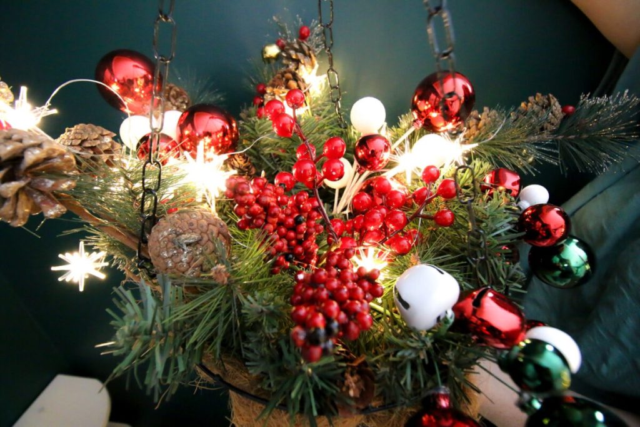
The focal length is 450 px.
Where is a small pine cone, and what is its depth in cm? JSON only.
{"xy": [187, 242], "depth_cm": 29.6}
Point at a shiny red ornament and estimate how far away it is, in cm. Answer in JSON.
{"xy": [489, 318], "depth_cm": 26.5}
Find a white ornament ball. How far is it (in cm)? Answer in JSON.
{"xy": [425, 295], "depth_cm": 27.1}
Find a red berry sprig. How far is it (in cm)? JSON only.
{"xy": [332, 303], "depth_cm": 24.4}
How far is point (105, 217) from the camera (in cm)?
32.0
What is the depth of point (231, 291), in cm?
29.5
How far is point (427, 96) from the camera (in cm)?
34.1
